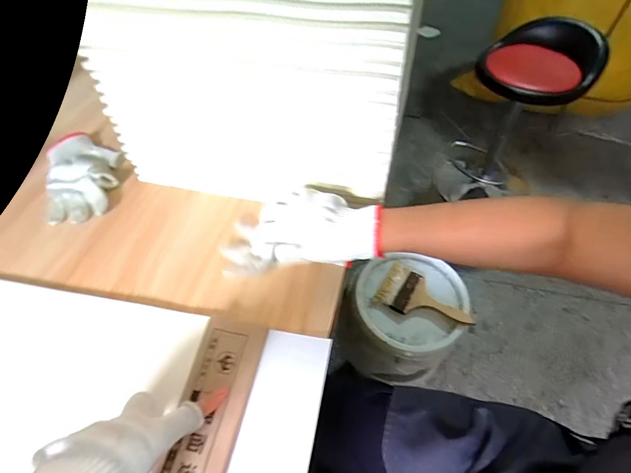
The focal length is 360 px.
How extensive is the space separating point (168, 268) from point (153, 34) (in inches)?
10.65

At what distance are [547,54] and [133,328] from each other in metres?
1.49

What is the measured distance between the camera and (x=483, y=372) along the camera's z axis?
45.43 inches

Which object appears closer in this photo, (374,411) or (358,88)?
(358,88)

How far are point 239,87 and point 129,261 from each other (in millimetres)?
264

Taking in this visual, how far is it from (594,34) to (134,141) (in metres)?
1.58

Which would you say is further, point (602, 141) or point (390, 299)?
point (602, 141)

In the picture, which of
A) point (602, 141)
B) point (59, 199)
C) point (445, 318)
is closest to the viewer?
point (59, 199)

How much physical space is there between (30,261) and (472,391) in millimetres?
1209

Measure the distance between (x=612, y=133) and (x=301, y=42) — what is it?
211.3 cm

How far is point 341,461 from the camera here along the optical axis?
45.6cm

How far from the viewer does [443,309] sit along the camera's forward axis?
75.6 cm

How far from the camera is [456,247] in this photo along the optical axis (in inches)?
14.62

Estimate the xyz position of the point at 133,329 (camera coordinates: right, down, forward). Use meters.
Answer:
(-0.205, 0.105, 0.405)

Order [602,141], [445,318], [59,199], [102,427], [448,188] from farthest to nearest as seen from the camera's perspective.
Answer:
1. [602,141]
2. [448,188]
3. [445,318]
4. [59,199]
5. [102,427]

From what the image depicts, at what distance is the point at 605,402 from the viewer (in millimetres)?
1074

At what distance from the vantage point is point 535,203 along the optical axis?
1.182ft

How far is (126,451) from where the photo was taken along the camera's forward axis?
25.4 cm

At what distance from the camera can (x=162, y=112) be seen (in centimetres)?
46.7

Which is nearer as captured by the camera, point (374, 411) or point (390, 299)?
point (374, 411)

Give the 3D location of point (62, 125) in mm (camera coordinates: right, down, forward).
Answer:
(-509, -223, 722)

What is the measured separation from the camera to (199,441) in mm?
323

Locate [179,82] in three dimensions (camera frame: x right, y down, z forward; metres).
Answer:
(-0.164, -0.185, 0.432)
